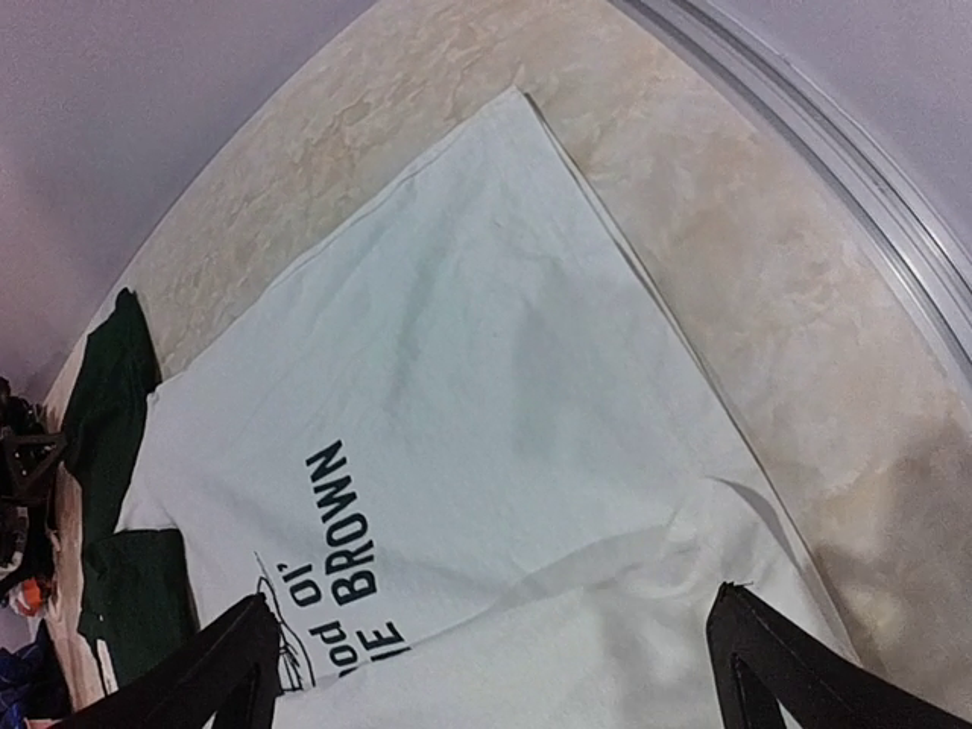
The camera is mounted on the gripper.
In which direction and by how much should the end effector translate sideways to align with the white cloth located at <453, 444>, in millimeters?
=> Left: 17 millimeters
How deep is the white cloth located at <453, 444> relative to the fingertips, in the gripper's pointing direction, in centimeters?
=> 14.1 centimeters
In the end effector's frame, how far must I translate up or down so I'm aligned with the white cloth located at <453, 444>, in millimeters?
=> Down: 49 millimeters
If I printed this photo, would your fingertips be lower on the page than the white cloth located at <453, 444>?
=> Yes
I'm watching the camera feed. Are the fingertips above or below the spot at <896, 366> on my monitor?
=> Below
